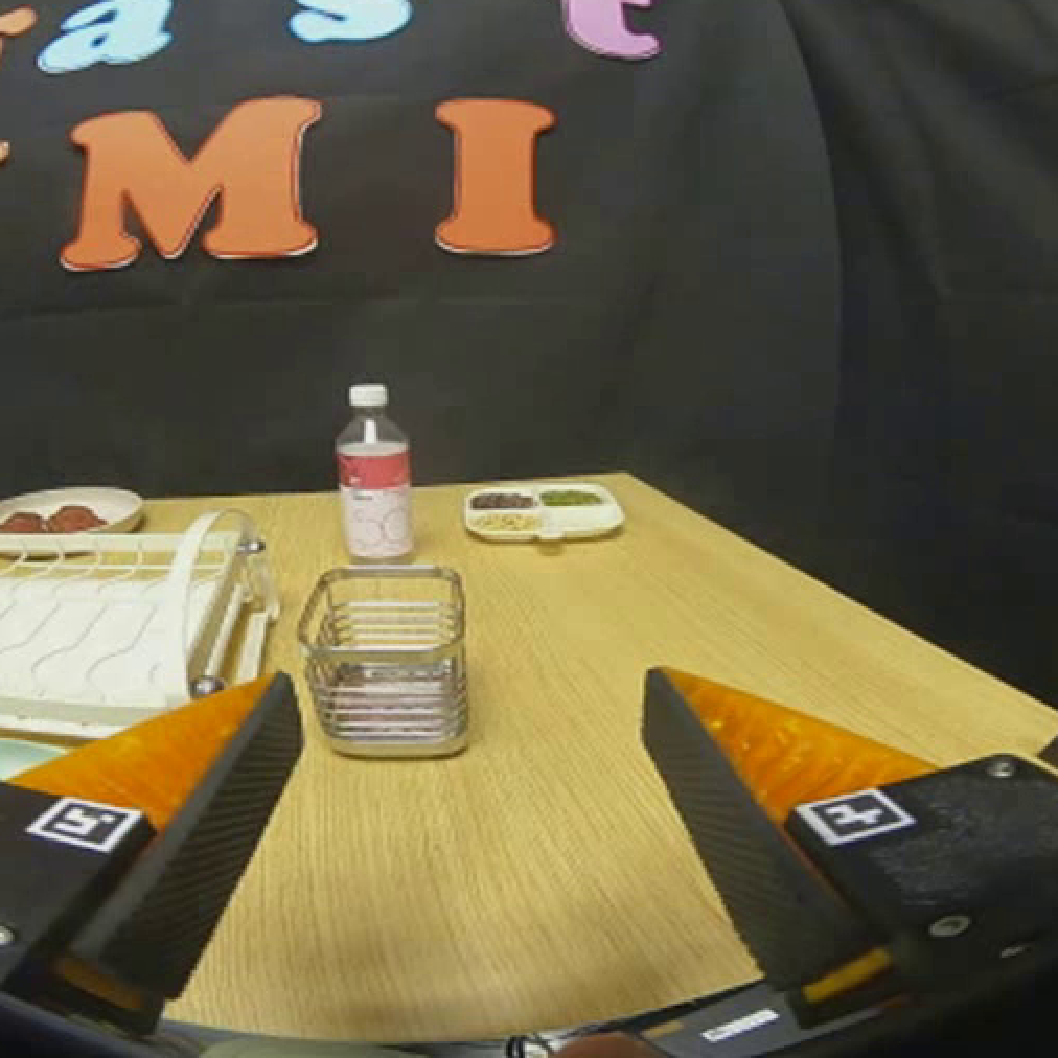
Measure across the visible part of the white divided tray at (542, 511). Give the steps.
Physical size ≈ 15.9 cm
Opposite edges: (463, 513), (624, 513)
Apparent size = 624 - 463 = 161 px
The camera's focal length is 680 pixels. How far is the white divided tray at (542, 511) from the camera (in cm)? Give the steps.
Depth = focal length · physical size / apparent size = 680 · 15.9 / 161 = 67.2 cm
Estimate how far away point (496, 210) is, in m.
0.819
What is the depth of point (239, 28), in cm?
72.0
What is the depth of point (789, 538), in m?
0.939
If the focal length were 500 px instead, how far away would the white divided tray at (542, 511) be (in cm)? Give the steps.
Depth = focal length · physical size / apparent size = 500 · 15.9 / 161 = 49.4 cm
